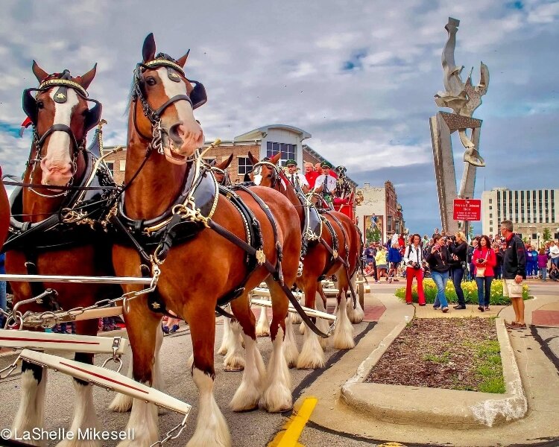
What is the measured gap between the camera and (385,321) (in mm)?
10766

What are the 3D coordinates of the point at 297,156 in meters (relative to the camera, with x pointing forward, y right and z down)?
(45.00, 1.62, -5.90)

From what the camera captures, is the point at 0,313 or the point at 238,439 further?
the point at 238,439

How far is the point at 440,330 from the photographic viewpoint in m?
9.40

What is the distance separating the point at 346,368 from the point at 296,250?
76.0 inches

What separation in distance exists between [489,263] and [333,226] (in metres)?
5.34

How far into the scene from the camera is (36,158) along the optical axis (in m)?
3.91

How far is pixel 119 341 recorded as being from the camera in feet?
10.4

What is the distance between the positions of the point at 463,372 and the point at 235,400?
286 centimetres

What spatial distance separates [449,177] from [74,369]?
17.1 metres

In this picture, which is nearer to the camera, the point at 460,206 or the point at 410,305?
the point at 410,305

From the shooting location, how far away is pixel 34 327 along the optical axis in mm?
3883

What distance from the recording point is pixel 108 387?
3137 mm

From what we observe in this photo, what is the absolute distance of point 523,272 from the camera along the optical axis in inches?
378

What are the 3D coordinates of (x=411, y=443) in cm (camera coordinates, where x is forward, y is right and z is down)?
(411, 107, 178)

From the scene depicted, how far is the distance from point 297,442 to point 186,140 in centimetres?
259

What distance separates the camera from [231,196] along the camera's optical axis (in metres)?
4.54

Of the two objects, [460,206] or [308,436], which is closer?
[308,436]

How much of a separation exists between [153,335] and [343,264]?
4988 millimetres

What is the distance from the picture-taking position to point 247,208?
452 centimetres

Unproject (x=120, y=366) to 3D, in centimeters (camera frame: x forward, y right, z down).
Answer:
(322, -101, 91)

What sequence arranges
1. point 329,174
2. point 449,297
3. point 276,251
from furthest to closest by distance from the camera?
point 449,297
point 329,174
point 276,251

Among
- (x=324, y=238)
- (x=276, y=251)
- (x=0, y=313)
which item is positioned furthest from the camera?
(x=324, y=238)
